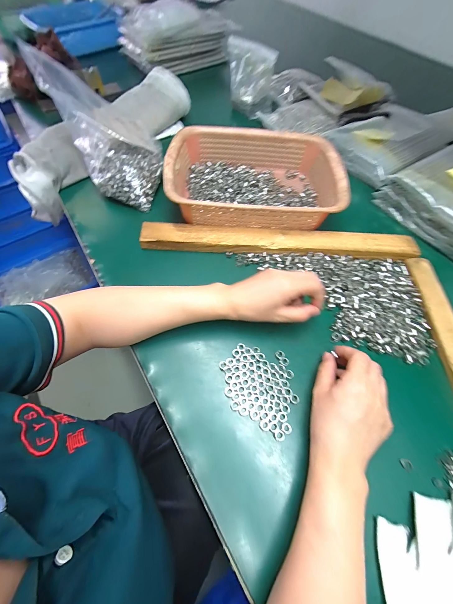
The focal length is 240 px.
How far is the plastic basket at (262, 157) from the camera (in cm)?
43.5
